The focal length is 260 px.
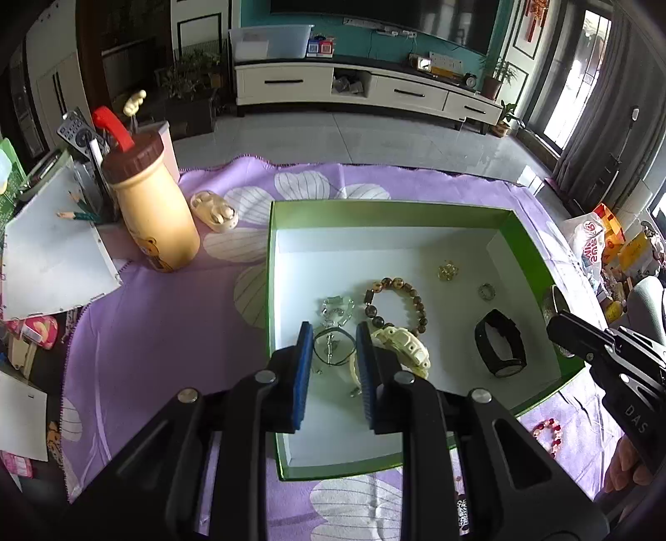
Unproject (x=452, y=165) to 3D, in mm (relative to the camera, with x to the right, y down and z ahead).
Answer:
(701, -580, 1314)

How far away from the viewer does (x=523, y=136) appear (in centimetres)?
188.6

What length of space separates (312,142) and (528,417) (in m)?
1.395

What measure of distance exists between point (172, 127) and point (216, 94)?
0.346 metres

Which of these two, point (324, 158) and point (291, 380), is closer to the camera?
point (291, 380)

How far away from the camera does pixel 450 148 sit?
1456 mm

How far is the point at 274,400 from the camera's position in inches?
2.81

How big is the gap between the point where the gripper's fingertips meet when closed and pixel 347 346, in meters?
0.092

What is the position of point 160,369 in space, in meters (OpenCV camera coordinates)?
(-0.156, 0.095, 0.177)

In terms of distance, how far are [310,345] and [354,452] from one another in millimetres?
130

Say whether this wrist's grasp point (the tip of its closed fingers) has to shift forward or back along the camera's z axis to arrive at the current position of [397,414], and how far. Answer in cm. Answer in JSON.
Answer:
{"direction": "back", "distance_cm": 6.2}

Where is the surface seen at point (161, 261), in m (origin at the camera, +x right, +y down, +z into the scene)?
(-0.178, -0.003, 0.222)

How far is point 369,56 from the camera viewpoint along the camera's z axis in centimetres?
139.7

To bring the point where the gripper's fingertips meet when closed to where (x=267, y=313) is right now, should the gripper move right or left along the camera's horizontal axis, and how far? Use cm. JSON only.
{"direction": "left", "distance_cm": 4.0}

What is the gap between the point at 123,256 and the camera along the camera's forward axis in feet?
0.752

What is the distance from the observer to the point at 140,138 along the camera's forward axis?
0.501 feet

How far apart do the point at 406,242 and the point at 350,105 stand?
1.609 meters

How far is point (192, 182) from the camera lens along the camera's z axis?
1.062ft

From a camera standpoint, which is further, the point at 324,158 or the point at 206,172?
the point at 324,158

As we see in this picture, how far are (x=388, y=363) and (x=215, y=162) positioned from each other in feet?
4.225

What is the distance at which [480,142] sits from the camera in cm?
165.0

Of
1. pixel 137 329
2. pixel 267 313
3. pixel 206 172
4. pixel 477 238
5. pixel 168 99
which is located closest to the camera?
pixel 267 313

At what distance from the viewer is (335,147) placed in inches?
48.98

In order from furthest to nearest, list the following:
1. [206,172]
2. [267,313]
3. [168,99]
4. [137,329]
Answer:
[168,99] → [206,172] → [137,329] → [267,313]

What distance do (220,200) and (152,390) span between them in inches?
8.77

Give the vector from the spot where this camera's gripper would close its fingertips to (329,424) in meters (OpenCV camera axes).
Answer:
(-0.002, 0.092, 0.043)

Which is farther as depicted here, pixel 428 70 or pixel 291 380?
pixel 428 70
